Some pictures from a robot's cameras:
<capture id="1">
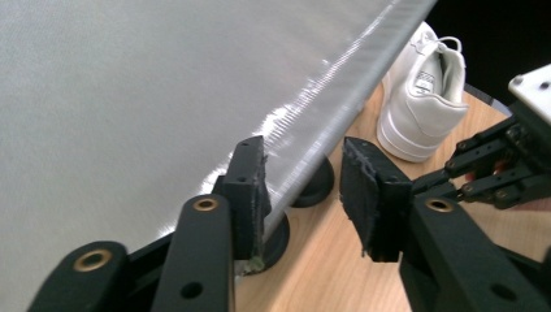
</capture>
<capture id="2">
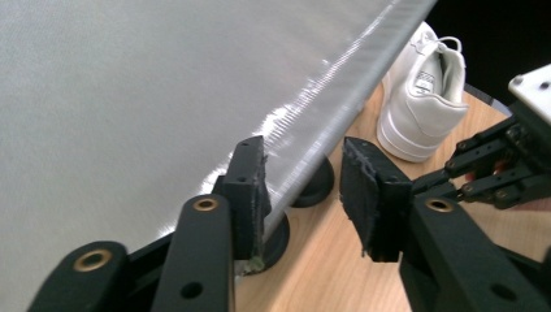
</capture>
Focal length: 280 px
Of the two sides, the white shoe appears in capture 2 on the right.
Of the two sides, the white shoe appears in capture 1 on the right.
